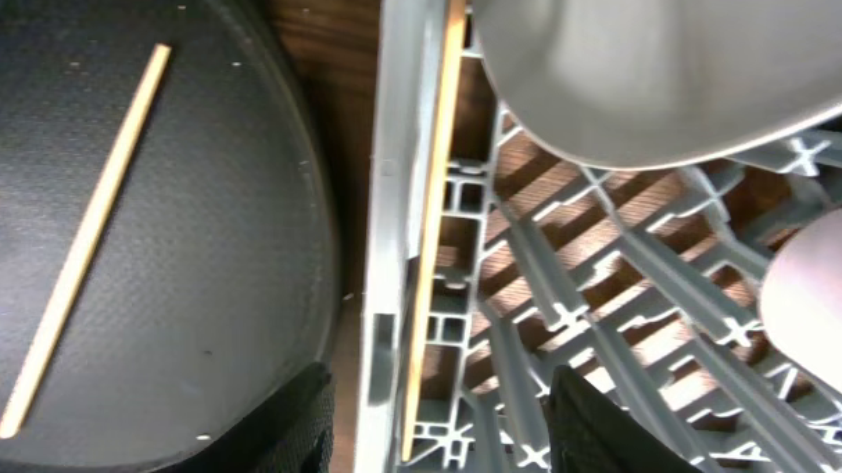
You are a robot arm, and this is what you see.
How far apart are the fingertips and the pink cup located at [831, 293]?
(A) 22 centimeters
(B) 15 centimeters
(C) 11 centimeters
B

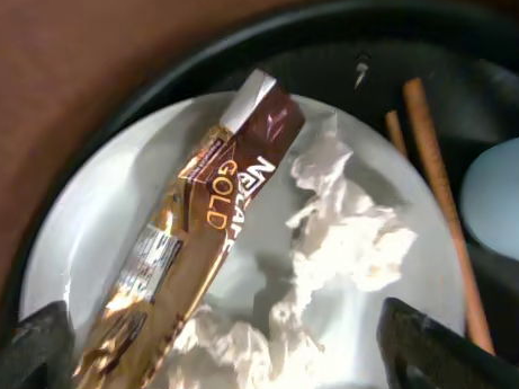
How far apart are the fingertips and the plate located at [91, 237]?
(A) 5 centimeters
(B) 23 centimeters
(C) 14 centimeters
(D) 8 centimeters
D

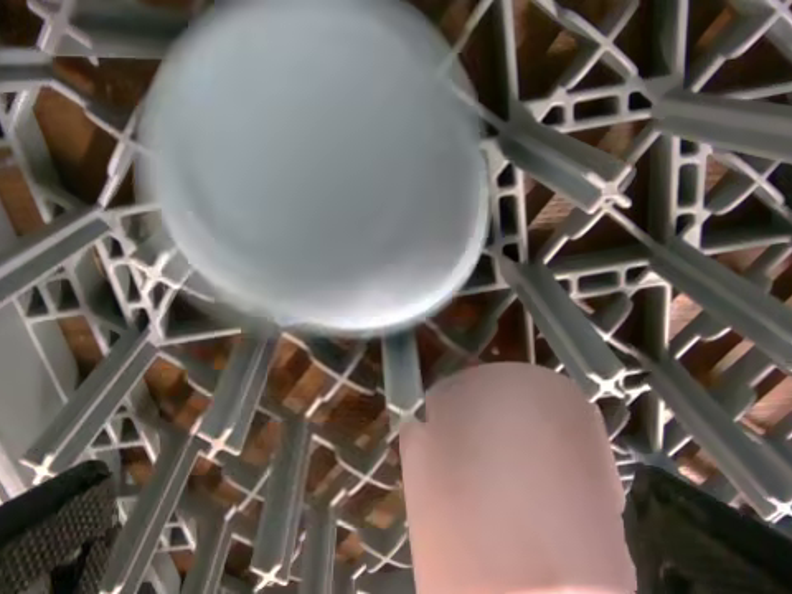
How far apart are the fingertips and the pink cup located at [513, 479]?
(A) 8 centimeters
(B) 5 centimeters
A

